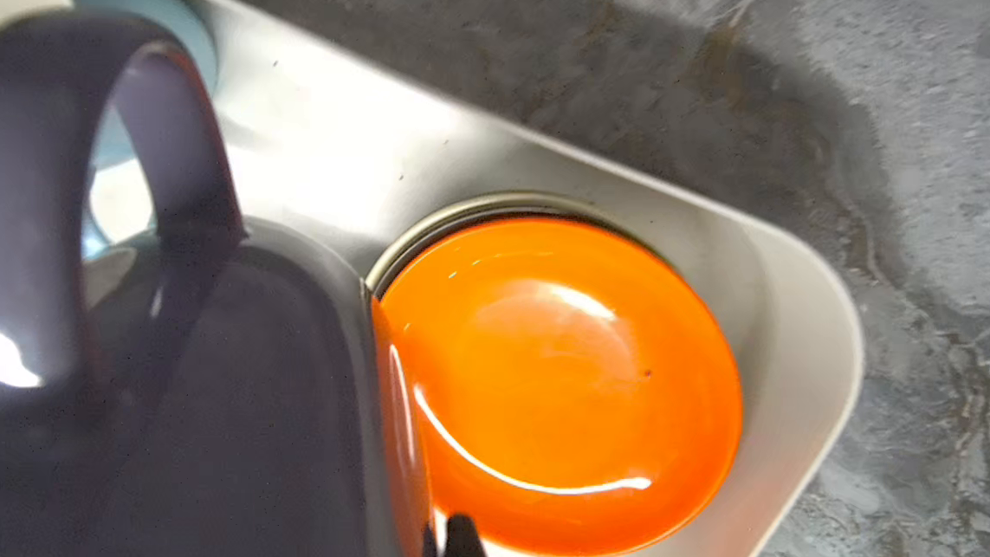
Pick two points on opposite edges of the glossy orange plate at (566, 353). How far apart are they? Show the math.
Physical span ≈ 14.5 cm
Edges: (528, 218), (616, 553)
Span in pixels = √((616 − 528)² + (553 − 218)²) = 346 px
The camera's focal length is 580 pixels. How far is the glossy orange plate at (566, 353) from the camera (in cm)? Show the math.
Depth = focal length × physical span ÷ span in pixels = 580 × 14.5 ÷ 346 = 24.3 cm
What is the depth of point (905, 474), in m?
0.27
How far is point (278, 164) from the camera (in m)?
0.29
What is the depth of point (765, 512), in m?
0.21
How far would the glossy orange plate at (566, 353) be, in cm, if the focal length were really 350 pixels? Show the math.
Depth = focal length × physical span ÷ span in pixels = 350 × 14.5 ÷ 346 = 14.7 cm
